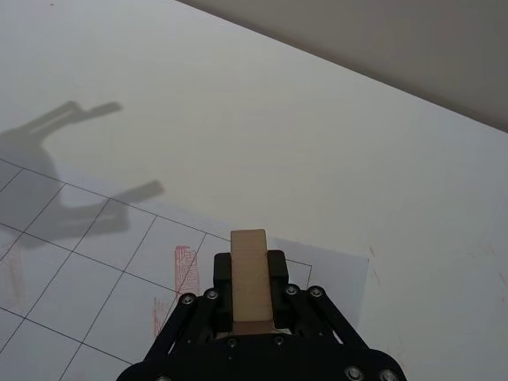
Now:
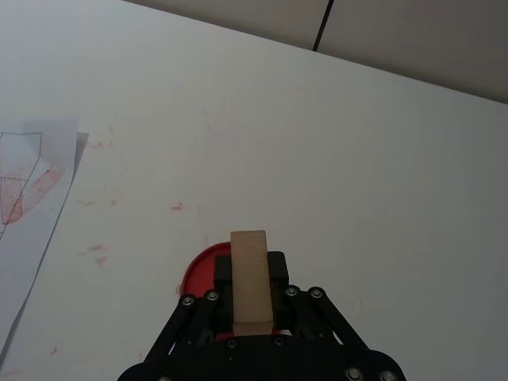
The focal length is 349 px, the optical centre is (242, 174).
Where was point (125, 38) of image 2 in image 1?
[376, 124]
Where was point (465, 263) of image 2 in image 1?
out of view
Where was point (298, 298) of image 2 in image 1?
on the gripper
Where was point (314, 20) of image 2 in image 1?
out of view
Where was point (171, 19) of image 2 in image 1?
[426, 105]
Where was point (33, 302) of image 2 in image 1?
out of view
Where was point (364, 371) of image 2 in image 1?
on the gripper
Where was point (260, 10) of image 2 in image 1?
out of view
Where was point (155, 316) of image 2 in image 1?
out of view
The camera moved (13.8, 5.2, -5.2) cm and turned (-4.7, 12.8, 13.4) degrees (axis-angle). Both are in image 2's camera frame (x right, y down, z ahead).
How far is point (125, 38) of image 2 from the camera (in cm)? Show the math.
Same point in image 1: (376, 124)
Lens distortion: small
With the camera's turn undone = (376, 124) rotated by (4.7, -12.8, -13.4) degrees = (277, 78)
Parallax in x = 277 - 125 = 152 px
Pixels from centre = 277 - 242 = 35 px
Depth = (focal length · move right - pixels from centre · move ahead) / parallax = (349 · 13.8 - 35 · (-5.2)) / 152 = (4816.2 - (-182)) / 152 = 4998.2 / 152 = 32.9 cm
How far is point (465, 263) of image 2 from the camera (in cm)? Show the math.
Same point in image 1: out of view, so can't triangulate
Depth by eye ≈ 25.9 cm
